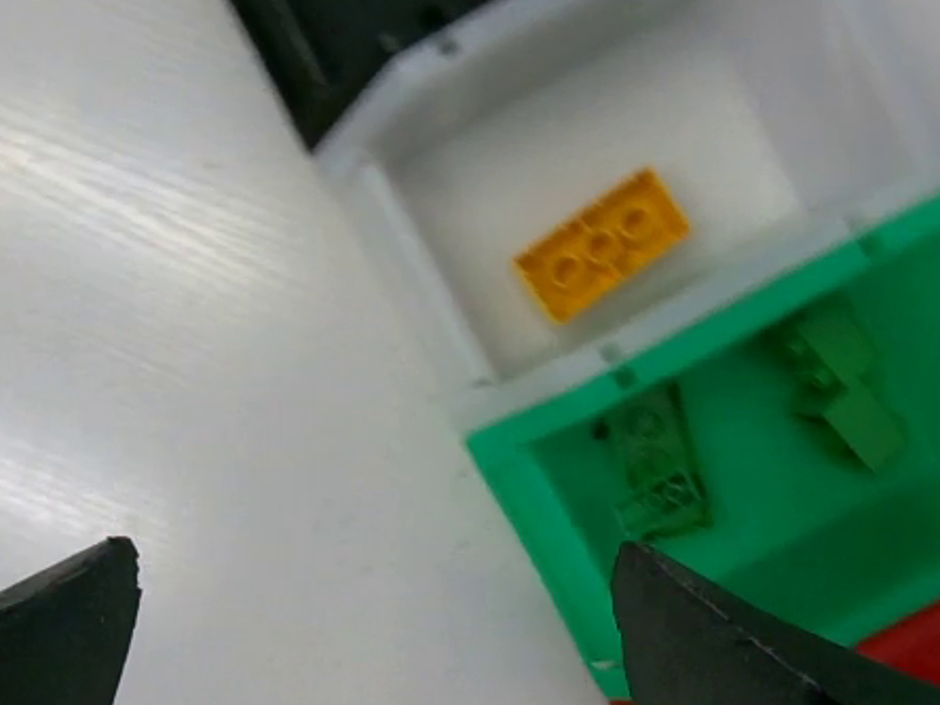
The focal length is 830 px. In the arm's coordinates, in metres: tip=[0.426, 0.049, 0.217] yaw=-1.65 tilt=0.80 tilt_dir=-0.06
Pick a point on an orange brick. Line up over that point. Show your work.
Orange brick: at (600, 241)
Spot straight below the gripper: (407, 461)
Offset right in the image: about 0.076 m
Offset up in the image: about 0.088 m
Image right, in the arm's axes = (cos(yaw), sin(yaw)) = (cos(-1.65), sin(-1.65)) = (-0.079, -0.997)
Image up, in the arm's axes = (-sin(yaw), cos(yaw)) = (0.997, -0.079)
Move = offset right * image right + offset up * image up = 0.076 * (-0.079, -0.997) + 0.088 * (0.997, -0.079) = (0.082, -0.083) m
Goal = tip + move = (0.426, 0.049) + (0.082, -0.083) = (0.508, -0.034) m
Distance to move = sqrt(0.082^2 + (-0.083)^2) = 0.117 m
Lined up to begin with (within 0.02 m)? 0.117 >= 0.02, so no
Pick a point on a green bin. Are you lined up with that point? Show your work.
Green bin: at (531, 507)
Spot straight below the gripper: (407, 461)
Offset right in the image: about 0.048 m
Offset up in the image: about -0.014 m
Image right, in the arm's axes = (cos(yaw), sin(yaw)) = (cos(-1.65), sin(-1.65)) = (-0.079, -0.997)
Image up, in the arm's axes = (-sin(yaw), cos(yaw)) = (0.997, -0.079)
Move = offset right * image right + offset up * image up = 0.048 * (-0.079, -0.997) + (-0.014) * (0.997, -0.079) = (-0.018, -0.047) m
Goal = tip + move = (0.426, 0.049) + (-0.018, -0.047) = (0.408, 0.002) m
Distance to move = sqrt((-0.018)^2 + (-0.047)^2) = 0.050 m
Lined up (within 0.02 m)? 0.050 >= 0.02, so no
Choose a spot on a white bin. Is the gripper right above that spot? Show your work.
White bin: at (554, 144)
Spot straight below the gripper: (407, 461)
Offset right in the image: about 0.061 m
Offset up in the image: about 0.130 m
Image right, in the arm's axes = (cos(yaw), sin(yaw)) = (cos(-1.65), sin(-1.65)) = (-0.079, -0.997)
Image up, in the arm's axes = (-sin(yaw), cos(yaw)) = (0.997, -0.079)
Move = offset right * image right + offset up * image up = 0.061 * (-0.079, -0.997) + 0.130 * (0.997, -0.079) = (0.125, -0.071) m
Goal = tip + move = (0.426, 0.049) + (0.125, -0.071) = (0.551, -0.022) m
Distance to move = sqrt(0.125^2 + (-0.071)^2) = 0.144 m
Lined up (within 0.02 m)? 0.144 >= 0.02, so no
